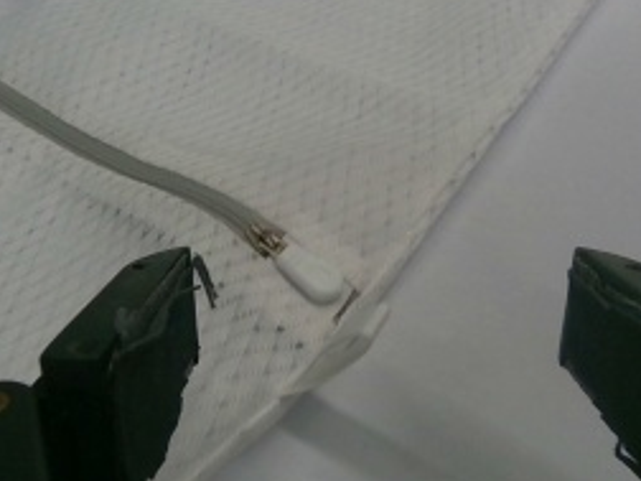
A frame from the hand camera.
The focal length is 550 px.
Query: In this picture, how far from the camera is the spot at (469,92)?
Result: 20.3 cm
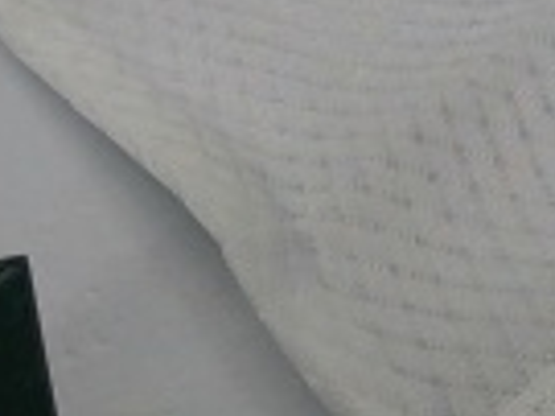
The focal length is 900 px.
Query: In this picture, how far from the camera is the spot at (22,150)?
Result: 18.4 cm
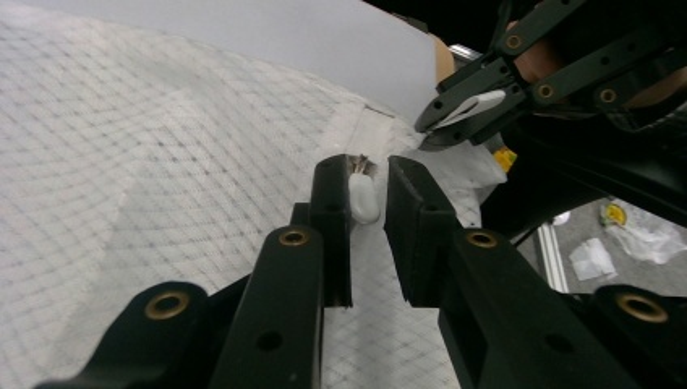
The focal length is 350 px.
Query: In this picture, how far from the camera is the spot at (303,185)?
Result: 14.8 cm
